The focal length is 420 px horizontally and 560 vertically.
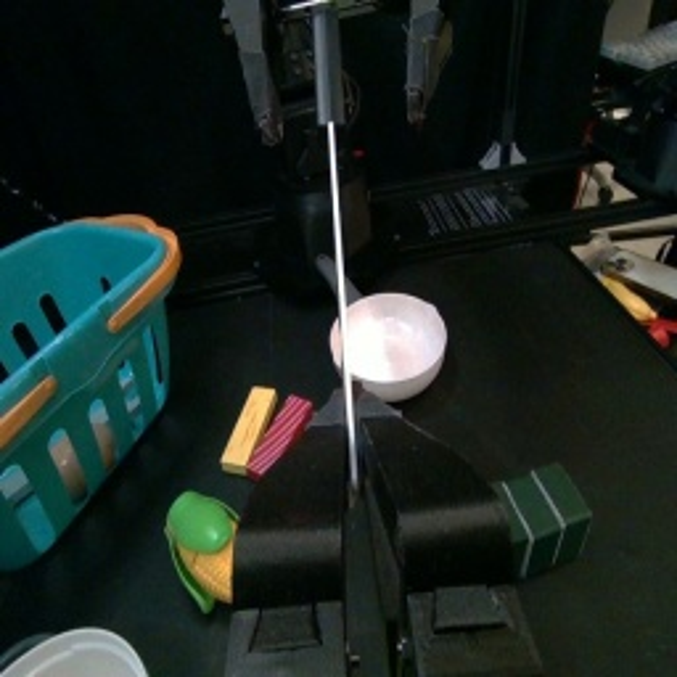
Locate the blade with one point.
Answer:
[342, 286]

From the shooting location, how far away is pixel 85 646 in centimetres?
21.7

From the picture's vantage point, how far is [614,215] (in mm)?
564

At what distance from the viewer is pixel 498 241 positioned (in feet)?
1.767

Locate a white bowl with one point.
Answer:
(392, 342)
